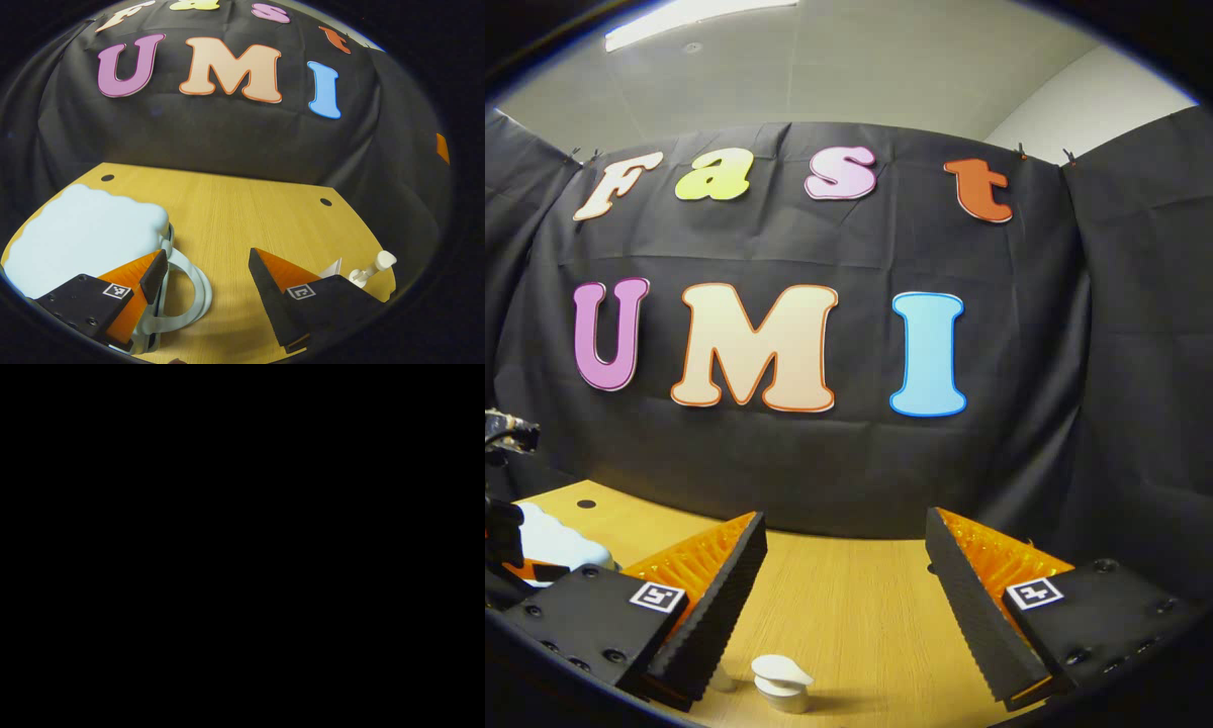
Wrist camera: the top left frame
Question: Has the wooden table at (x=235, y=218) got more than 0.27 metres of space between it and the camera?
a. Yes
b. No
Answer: a

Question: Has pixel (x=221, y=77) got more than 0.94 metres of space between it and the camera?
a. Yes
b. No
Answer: b

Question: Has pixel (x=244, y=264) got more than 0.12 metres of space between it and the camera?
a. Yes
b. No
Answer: a

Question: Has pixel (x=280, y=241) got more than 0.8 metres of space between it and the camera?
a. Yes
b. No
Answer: b

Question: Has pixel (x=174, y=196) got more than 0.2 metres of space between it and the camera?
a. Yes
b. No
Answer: a

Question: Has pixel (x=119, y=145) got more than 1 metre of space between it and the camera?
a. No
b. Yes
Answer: a

